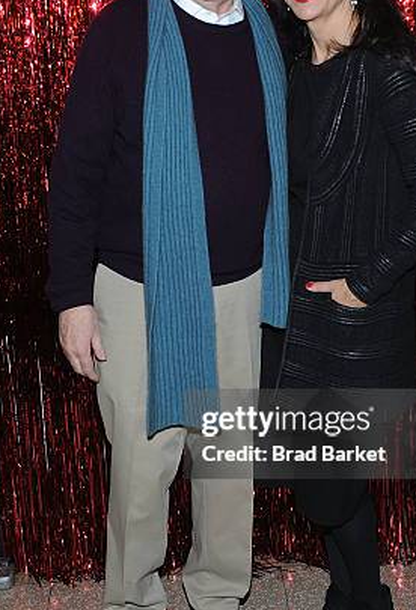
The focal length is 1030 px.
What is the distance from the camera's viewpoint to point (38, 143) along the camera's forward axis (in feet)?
6.96

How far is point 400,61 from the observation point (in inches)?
64.9

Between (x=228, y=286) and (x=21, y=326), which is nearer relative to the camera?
(x=228, y=286)

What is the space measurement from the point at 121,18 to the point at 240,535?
1020mm

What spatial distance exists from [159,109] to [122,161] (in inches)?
5.3

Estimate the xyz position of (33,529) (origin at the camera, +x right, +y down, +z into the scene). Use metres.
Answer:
(-0.40, 0.51, 2.38)

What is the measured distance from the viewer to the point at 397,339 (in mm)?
1785

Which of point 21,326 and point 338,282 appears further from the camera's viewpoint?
point 21,326

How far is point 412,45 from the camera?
1664 millimetres

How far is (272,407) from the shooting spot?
6.44 ft

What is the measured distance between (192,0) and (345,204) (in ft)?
1.46

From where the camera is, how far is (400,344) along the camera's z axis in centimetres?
179

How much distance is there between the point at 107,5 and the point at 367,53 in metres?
0.51

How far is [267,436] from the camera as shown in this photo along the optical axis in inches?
79.2

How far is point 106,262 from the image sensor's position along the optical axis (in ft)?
6.11

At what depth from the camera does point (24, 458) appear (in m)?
2.32

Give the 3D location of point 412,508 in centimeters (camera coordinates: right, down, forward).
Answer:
(47, 47, 237)

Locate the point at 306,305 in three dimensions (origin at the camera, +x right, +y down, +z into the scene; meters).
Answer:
(0.17, 0.00, 1.78)

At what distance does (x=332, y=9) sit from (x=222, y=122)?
26 cm

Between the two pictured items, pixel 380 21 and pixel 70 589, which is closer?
pixel 380 21

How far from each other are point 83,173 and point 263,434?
629 mm
